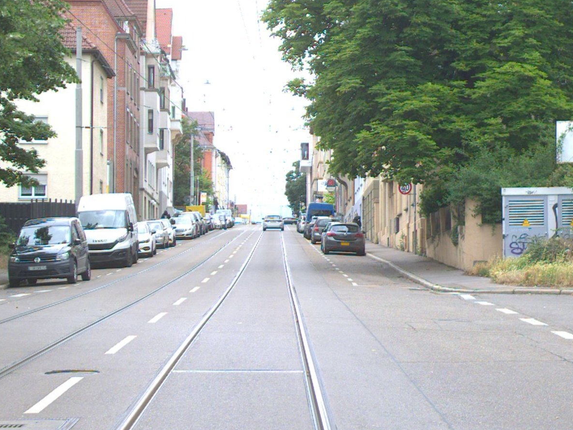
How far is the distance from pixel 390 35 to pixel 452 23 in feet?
26.6

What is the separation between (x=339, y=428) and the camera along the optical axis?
12.1 metres

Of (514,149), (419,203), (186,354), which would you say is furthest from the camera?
(419,203)

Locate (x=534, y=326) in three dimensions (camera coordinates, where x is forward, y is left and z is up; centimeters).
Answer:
(2543, -382, -171)

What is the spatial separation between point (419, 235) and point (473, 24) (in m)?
15.6

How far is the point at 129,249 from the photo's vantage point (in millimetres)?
57240

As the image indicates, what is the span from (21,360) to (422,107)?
3353 centimetres

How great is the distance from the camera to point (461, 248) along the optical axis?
5363 centimetres

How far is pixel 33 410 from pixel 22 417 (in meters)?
0.40

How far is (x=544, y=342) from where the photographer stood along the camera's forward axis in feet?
73.4

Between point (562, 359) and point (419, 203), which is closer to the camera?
point (562, 359)

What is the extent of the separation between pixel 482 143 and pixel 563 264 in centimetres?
1255

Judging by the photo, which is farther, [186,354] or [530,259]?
[530,259]

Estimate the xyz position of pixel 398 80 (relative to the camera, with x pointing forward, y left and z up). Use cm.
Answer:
(5219, -355, 422)

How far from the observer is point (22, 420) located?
502 inches

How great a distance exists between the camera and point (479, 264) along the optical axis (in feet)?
161

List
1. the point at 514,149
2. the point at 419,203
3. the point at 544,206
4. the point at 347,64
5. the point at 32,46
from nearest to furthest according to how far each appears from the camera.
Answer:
the point at 32,46
the point at 544,206
the point at 514,149
the point at 347,64
the point at 419,203

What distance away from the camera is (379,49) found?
5473 cm

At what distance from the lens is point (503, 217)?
159 feet

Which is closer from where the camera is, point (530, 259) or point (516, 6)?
point (530, 259)

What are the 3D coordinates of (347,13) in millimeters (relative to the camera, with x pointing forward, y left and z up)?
(56211, -2063, 6807)

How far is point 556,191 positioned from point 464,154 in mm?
6165

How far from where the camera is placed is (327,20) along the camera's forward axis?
55194 mm
